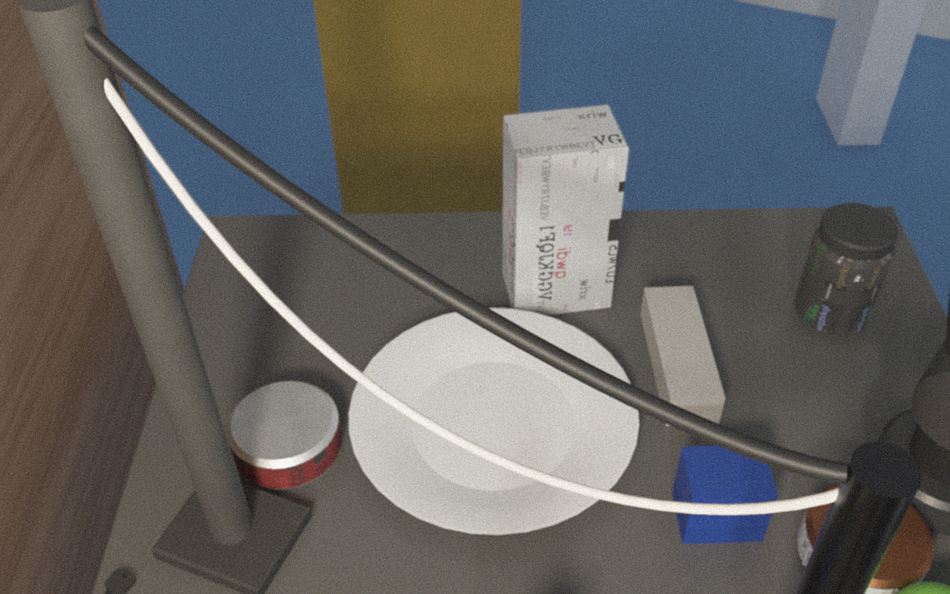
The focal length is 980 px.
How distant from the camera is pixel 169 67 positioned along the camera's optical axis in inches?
117.95

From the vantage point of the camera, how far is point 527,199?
781mm

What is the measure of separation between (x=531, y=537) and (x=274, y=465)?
196mm

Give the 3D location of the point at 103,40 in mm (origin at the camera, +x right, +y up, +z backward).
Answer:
(-162, 112, -427)

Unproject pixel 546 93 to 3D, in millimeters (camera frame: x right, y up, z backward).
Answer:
(209, 592, -2859)

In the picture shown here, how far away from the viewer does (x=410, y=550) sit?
706 mm

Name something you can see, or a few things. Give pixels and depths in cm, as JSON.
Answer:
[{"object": "can", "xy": [284, 434], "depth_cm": 74.0}, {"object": "plate", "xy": [493, 417], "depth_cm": 78.8}]

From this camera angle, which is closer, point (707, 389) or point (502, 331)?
point (502, 331)

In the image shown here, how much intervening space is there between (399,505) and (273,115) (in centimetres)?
225.5

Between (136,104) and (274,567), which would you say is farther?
(136,104)

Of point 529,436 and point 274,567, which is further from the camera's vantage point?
point 529,436

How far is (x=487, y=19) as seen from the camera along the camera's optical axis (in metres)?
1.75

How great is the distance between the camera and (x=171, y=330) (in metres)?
0.55

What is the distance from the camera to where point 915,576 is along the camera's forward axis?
0.65 m

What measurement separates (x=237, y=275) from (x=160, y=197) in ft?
5.69

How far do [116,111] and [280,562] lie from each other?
36.5cm

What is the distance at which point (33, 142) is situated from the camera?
71.6cm

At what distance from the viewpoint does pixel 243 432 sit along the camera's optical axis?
74.2cm
